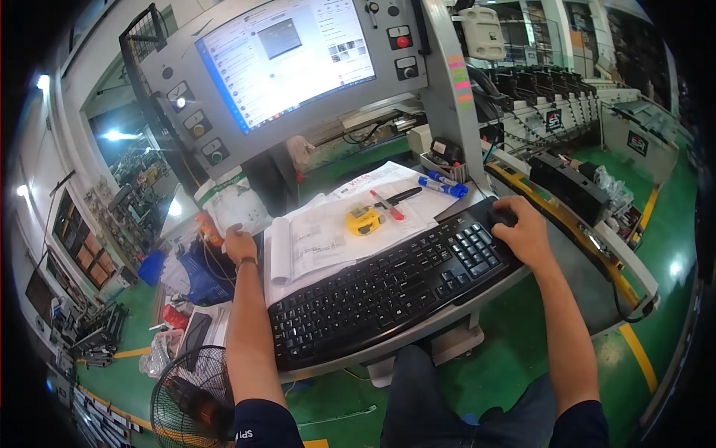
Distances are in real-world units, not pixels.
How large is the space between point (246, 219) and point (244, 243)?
0.837ft

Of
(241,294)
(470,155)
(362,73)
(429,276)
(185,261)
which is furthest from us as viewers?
(185,261)

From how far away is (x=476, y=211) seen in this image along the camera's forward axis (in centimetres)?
44.3

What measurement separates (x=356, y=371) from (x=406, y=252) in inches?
47.35

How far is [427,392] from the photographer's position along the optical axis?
500 mm

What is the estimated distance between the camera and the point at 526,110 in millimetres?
1679

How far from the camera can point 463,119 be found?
18.78 inches

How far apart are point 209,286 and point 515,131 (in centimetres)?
271.8

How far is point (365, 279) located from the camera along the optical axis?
391mm

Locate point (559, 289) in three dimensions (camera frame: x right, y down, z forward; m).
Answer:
(0.296, 0.096, 0.244)

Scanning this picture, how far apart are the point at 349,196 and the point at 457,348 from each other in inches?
39.87

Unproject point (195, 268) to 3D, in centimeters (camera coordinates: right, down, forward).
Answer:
(-73.3, 18.6, 79.0)

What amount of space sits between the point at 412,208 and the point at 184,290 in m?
1.087

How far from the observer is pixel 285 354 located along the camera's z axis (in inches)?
13.13

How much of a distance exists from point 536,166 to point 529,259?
0.845 metres

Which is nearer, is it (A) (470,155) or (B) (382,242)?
(B) (382,242)

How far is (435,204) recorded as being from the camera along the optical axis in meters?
0.488

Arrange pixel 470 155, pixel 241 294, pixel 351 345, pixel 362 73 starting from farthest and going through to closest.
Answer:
pixel 470 155 > pixel 362 73 > pixel 241 294 > pixel 351 345

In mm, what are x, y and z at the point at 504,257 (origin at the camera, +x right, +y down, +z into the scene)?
(241, 54, 339)

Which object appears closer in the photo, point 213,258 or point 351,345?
point 351,345

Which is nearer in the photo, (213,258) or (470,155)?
(470,155)

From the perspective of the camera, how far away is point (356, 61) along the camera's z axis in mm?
425

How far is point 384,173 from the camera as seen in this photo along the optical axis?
659mm
